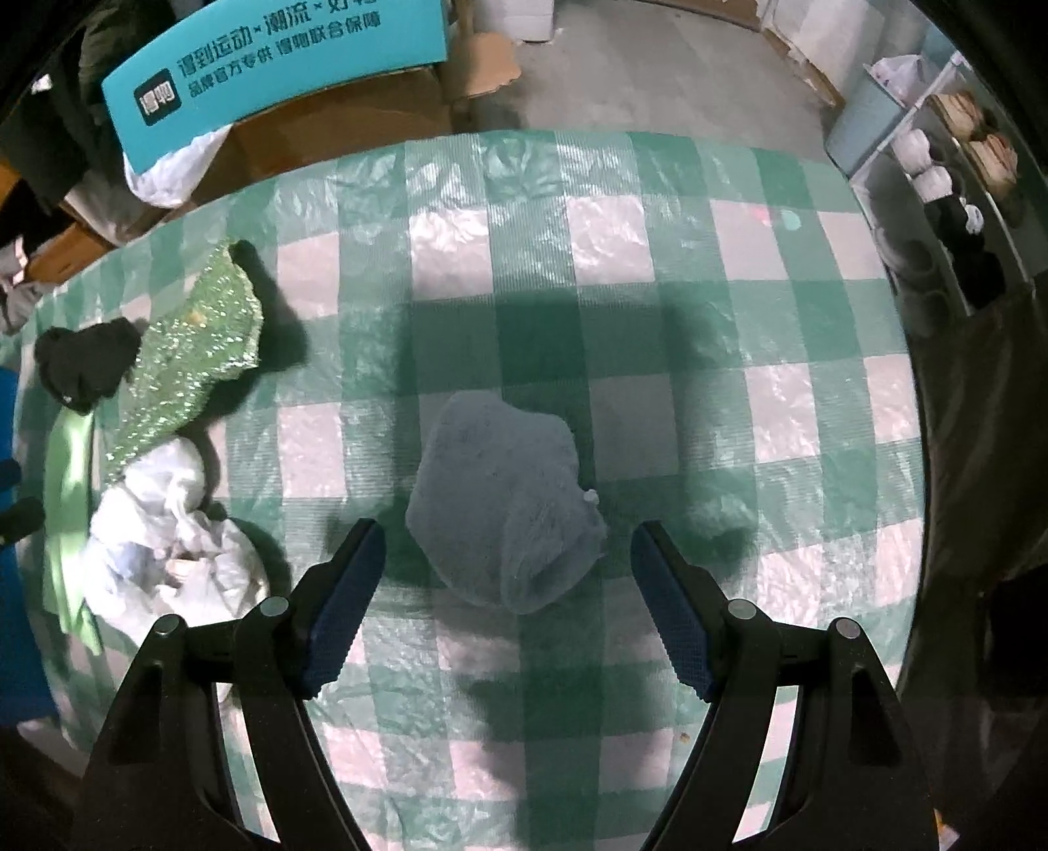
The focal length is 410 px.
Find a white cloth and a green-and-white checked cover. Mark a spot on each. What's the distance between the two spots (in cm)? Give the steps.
White cloth: at (504, 521), depth ≈ 10.4 cm
Green-and-white checked cover: at (689, 300), depth ≈ 13.2 cm
Gap across the image ≈ 9.7 cm
Depth gap = 13.2 − 10.4 = 2.8 cm
Straight-line distance = √(gap across the image² + depth gap²) = √(9.7² + 2.8²) = 10.1 cm
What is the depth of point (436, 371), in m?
0.14
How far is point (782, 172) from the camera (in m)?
0.12
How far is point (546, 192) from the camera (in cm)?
13.2
